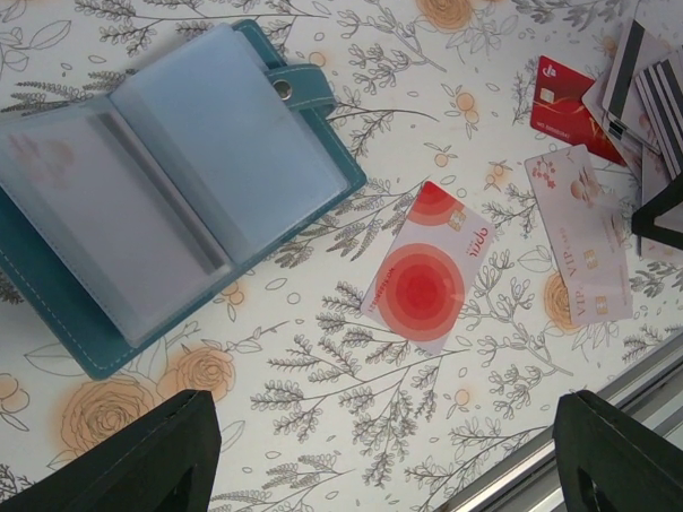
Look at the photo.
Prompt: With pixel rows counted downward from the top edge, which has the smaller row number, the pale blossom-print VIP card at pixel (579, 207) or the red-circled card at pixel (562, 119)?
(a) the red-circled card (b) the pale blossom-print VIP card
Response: a

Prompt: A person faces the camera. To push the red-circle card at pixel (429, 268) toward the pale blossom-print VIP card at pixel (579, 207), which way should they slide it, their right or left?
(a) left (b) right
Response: a

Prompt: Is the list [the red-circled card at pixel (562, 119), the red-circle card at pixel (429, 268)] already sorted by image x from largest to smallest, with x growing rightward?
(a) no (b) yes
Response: b

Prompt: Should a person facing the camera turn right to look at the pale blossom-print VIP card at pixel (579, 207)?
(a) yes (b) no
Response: b

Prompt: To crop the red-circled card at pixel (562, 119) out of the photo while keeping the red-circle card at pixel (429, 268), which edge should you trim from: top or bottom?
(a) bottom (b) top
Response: b

